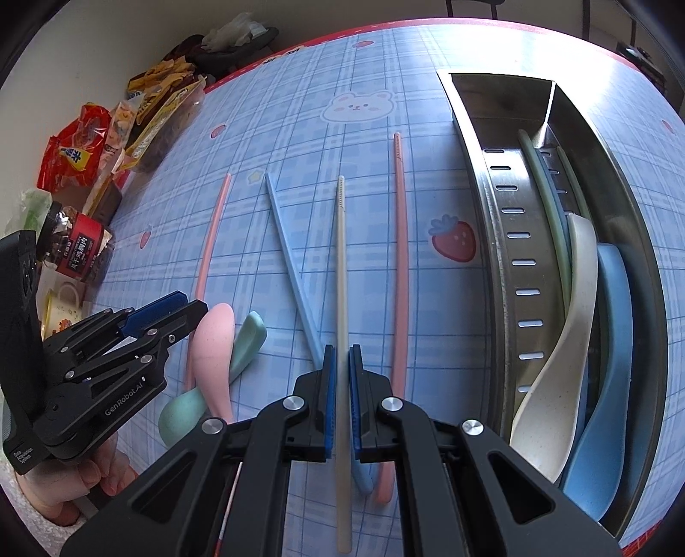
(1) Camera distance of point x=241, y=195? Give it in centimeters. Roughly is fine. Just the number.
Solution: 20
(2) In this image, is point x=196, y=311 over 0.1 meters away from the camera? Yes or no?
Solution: yes
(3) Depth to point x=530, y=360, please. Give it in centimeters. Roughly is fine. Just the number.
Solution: 10
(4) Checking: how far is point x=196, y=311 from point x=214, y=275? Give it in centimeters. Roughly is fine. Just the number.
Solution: 4
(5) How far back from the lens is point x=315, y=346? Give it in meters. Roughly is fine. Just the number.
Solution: 0.14
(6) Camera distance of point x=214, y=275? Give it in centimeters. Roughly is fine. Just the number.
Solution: 18
